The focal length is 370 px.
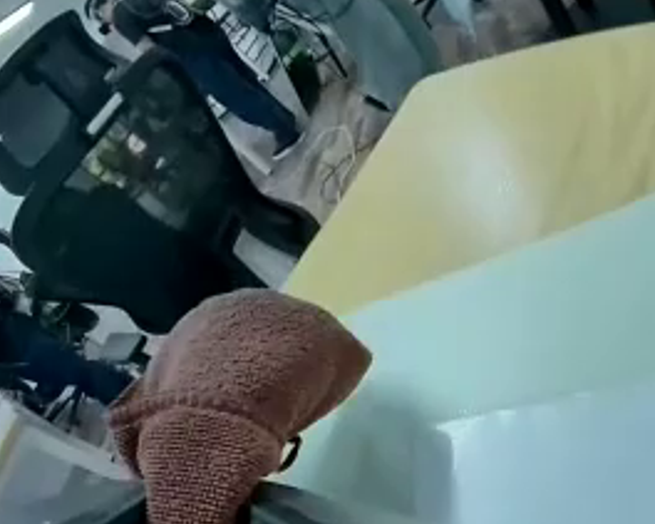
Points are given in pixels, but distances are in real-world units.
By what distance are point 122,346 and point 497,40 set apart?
2.13 meters

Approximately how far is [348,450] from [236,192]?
2.443 ft

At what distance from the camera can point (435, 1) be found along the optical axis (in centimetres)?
245.5

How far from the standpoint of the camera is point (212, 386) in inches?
3.67

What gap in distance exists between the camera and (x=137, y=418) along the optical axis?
3.43 inches

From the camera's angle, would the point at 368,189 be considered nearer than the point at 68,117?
Yes

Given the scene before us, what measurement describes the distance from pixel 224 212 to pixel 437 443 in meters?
0.68

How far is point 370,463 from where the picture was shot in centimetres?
14.5

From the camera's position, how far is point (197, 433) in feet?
0.28

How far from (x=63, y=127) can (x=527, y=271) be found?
2.078 ft

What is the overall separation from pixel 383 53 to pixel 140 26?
1526mm

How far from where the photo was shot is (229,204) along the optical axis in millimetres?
779

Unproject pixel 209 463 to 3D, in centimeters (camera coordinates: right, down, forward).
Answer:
(-2.6, 4.9, 8.1)

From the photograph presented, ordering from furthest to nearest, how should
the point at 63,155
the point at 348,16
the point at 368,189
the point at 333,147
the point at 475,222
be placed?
the point at 333,147 > the point at 348,16 > the point at 63,155 > the point at 368,189 > the point at 475,222

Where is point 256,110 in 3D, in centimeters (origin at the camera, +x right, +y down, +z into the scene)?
(-44.6, -106.0, 252.6)

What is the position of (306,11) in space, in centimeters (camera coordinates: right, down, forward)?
(-2.6, -93.3, 130.7)

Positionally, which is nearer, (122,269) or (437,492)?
(437,492)

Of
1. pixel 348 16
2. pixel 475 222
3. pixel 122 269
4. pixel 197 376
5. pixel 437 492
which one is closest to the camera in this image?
pixel 197 376

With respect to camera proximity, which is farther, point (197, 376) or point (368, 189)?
point (368, 189)

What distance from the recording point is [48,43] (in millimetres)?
433

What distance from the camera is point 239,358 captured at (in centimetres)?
10.2

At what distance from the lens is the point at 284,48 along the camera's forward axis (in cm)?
142.8

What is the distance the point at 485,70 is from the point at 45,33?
598mm
